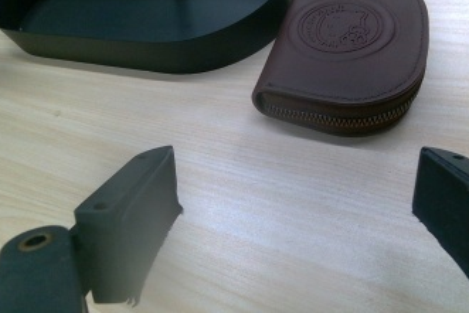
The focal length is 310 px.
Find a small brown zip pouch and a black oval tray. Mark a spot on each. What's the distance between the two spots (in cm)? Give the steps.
Small brown zip pouch: pixel (339, 82), depth ≈ 15.5 cm
Black oval tray: pixel (173, 23), depth ≈ 25.7 cm
Difference across the image ≈ 13.4 cm
Depth difference = 25.7 - 15.5 = 10.2 cm
Distance = √(difference across the image² + depth difference²) = √(13.4² + 10.2²) = 16.8 cm
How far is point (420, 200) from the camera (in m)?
0.095
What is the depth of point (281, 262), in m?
0.139
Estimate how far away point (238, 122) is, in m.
0.188
